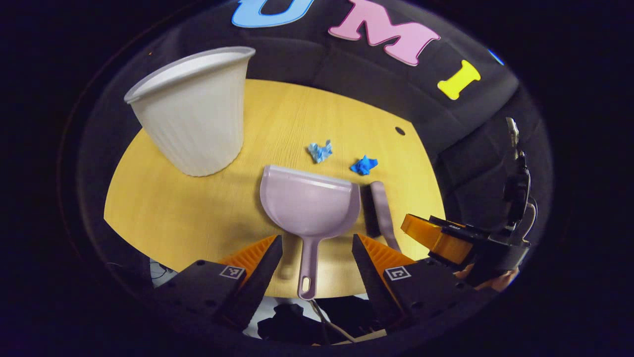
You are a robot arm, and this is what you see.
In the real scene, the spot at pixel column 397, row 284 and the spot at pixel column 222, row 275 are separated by 9.4 cm, point to point.
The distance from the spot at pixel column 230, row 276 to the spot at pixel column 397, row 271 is 9.4 cm.
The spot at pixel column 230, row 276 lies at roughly 6.0 cm from the camera.
